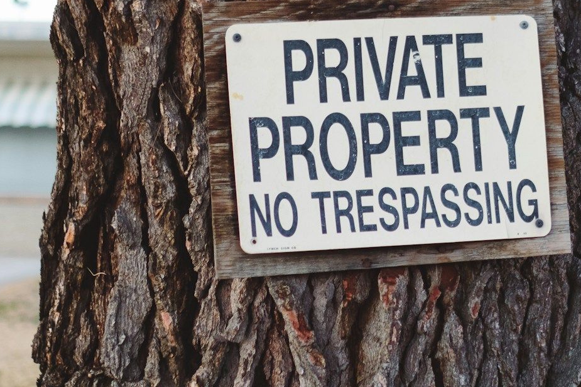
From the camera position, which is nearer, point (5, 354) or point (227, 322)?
point (227, 322)

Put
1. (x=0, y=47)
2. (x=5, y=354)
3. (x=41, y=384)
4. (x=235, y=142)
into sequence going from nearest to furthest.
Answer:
(x=235, y=142), (x=41, y=384), (x=5, y=354), (x=0, y=47)

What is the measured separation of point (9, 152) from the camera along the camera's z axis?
477 inches

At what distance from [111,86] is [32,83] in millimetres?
11122

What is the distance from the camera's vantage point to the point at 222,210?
4.06 ft

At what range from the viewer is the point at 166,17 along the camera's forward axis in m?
1.26

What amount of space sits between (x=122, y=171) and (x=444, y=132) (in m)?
0.47

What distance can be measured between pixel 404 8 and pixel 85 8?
0.47 meters

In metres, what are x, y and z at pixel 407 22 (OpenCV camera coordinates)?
(0.17, -0.25, 1.23)

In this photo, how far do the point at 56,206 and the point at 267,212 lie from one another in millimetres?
368

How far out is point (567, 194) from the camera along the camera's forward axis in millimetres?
1299

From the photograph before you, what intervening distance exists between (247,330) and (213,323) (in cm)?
5

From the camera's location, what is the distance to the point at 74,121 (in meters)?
1.35

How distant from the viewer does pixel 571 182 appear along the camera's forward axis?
1318mm

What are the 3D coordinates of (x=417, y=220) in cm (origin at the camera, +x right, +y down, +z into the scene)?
(18, 4, 124)

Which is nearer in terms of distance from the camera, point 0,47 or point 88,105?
point 88,105

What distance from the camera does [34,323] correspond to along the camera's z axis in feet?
24.1

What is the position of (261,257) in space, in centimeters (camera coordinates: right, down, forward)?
(-4, 9, 123)

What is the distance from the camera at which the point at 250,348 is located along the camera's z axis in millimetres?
1254

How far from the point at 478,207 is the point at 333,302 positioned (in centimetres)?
25

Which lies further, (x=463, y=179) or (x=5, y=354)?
(x=5, y=354)

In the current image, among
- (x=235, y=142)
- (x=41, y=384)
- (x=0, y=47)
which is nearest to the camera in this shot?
(x=235, y=142)

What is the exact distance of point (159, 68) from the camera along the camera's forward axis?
1263 millimetres
